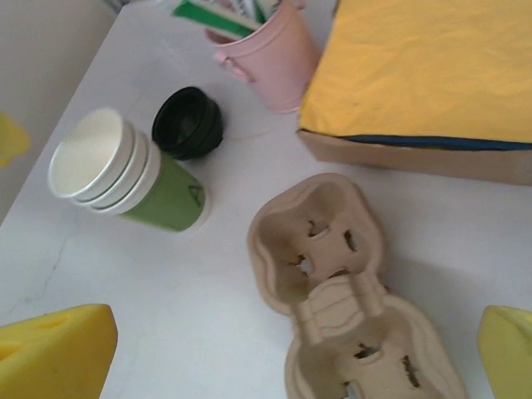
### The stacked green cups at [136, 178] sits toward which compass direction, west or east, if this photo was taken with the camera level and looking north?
west

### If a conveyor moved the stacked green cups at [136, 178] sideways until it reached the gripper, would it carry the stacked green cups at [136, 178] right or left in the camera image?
right

